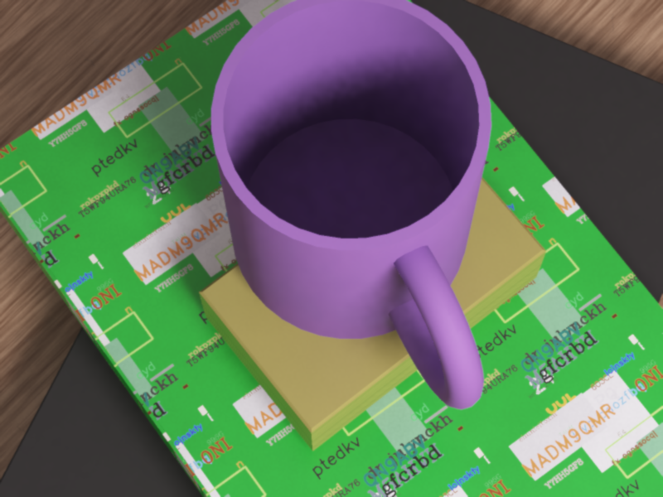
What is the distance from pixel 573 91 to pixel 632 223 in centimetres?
5.0

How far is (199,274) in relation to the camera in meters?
0.543

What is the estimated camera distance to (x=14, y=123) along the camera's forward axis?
2.025 feet

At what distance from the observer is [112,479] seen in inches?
21.72

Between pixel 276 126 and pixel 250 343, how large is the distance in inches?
2.48

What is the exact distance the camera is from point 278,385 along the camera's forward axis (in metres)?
0.503

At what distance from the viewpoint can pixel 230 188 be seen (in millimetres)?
434

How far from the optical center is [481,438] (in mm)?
527

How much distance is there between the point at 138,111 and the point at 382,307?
0.410 feet

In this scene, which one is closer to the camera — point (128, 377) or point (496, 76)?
point (128, 377)

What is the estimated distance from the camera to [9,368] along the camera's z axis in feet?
1.937

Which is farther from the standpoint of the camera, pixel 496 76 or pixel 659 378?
pixel 496 76

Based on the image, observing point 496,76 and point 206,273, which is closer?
point 206,273

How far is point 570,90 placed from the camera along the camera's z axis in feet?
1.939

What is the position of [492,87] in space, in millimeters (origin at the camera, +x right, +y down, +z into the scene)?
(54, -54, 591)

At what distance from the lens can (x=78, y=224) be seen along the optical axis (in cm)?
54.8

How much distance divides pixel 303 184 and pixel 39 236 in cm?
8.9

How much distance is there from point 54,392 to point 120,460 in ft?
0.102

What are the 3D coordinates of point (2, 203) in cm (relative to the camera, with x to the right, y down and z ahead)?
(-10.3, -1.4, 55.0)

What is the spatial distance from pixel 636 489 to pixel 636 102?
0.139m

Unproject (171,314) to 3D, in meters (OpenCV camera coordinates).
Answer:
(-0.049, 0.020, 0.539)
